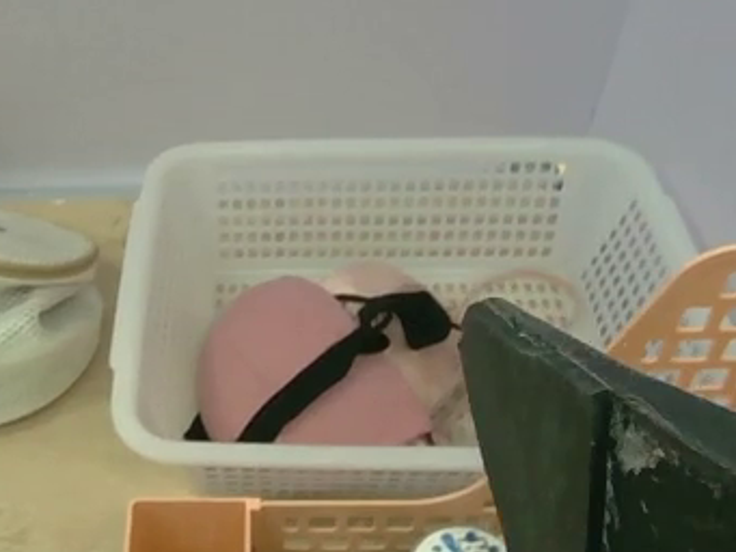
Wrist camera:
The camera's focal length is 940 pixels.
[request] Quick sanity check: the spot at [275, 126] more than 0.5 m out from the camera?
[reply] Yes
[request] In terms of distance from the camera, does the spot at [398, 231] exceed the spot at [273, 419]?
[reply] Yes
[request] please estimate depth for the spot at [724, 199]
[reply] 0.634 m
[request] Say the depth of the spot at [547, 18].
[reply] 0.743 m
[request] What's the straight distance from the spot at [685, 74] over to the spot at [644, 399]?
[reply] 0.608 m
